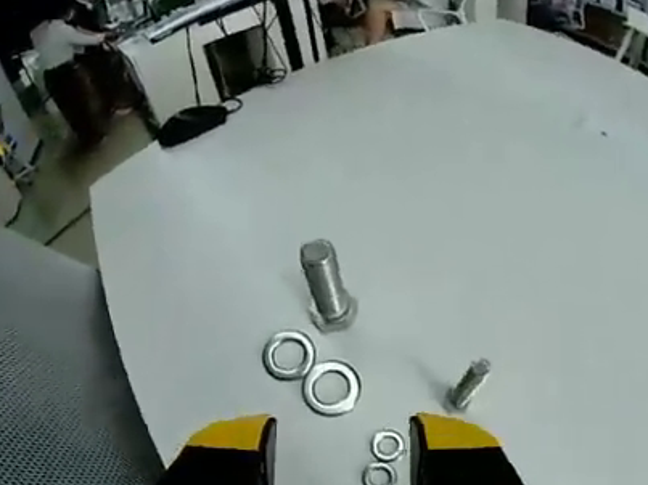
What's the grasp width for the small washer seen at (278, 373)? I'd say 35 millimetres.
